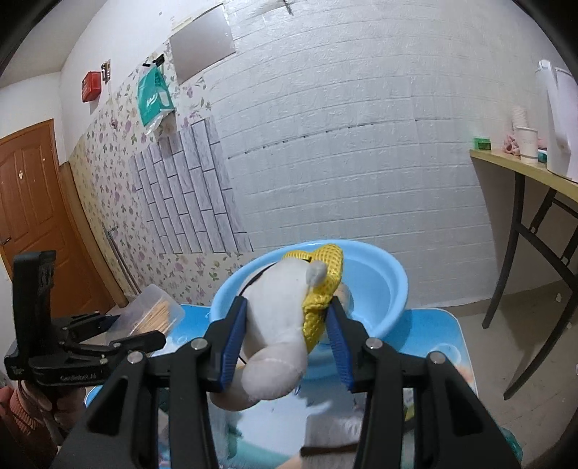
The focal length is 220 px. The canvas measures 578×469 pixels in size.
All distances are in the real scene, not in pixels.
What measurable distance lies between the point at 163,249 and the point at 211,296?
0.391 meters

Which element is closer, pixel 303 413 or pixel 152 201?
pixel 303 413

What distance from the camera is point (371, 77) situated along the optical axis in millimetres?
507

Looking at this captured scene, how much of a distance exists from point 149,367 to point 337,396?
0.224 meters

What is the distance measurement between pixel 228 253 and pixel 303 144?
1.900 ft

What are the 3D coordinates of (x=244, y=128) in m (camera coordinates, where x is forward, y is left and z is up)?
(0.707, 0.151, 0.410)

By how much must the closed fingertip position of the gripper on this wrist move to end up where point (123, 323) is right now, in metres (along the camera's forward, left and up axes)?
(0.044, 0.172, -0.047)

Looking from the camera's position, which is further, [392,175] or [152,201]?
[152,201]

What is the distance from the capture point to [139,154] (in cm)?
89.0

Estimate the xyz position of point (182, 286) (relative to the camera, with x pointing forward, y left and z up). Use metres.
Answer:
(1.240, 0.640, -0.269)

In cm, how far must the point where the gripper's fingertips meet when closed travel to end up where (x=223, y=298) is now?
19.5

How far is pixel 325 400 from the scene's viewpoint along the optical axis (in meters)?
0.205

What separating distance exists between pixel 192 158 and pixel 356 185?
0.658 m

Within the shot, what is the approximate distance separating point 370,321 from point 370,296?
0.128 feet

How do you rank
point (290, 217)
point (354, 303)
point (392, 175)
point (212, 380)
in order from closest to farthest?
point (212, 380) < point (354, 303) < point (392, 175) < point (290, 217)

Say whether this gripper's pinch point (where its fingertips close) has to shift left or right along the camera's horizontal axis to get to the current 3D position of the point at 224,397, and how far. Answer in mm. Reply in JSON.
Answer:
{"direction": "left", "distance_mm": 26}

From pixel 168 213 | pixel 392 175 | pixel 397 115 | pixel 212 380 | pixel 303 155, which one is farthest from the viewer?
pixel 168 213

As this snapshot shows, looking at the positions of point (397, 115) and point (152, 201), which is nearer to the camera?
point (397, 115)

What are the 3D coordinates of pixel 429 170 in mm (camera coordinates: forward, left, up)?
(584, -466, 236)

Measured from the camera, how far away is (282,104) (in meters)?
0.632

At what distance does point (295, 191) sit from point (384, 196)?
31.0cm

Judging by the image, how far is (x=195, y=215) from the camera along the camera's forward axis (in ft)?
3.117

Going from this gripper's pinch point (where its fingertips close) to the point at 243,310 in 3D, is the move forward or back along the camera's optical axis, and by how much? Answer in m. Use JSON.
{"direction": "back", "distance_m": 0.022}

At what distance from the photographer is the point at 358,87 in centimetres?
53.7

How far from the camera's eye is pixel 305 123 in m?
0.645

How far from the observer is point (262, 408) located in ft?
0.689

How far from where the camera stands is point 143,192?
996mm
